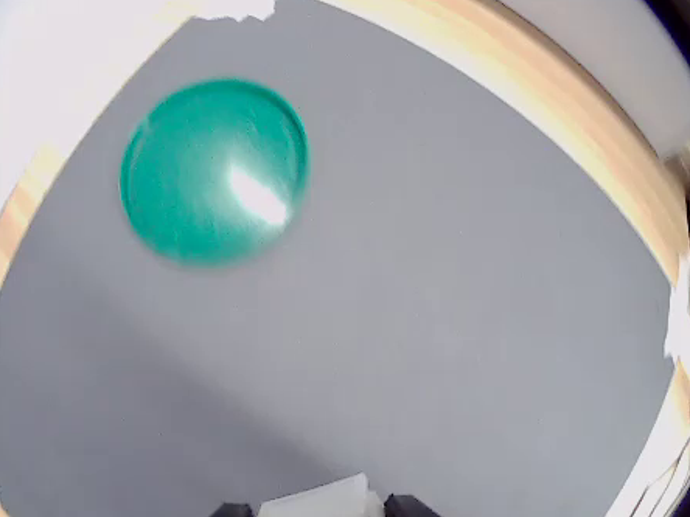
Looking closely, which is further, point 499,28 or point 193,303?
point 499,28

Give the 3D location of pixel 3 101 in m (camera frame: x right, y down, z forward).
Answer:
(-0.168, -0.084, 0.128)

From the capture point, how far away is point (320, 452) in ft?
0.539

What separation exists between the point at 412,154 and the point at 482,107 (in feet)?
0.174

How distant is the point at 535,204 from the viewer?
0.194 metres

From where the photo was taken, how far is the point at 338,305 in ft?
0.581

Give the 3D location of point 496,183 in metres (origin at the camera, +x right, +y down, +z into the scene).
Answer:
(0.073, -0.036, 0.194)

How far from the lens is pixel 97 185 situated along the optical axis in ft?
0.589

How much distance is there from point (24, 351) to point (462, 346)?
214 mm

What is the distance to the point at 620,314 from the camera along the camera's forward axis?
0.188 meters

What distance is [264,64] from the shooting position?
0.198 m

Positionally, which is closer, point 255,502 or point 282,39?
point 255,502

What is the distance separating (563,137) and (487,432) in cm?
16.3

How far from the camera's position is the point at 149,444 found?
158 millimetres

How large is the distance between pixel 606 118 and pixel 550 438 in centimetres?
20.6

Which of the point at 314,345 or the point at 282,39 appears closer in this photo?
the point at 314,345

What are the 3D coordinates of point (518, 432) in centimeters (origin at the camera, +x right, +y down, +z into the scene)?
(8.3, 7.9, 17.2)

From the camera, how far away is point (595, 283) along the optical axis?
190mm

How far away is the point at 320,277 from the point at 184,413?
0.267ft

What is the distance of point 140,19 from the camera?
0.197 meters

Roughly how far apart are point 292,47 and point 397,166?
8.5cm
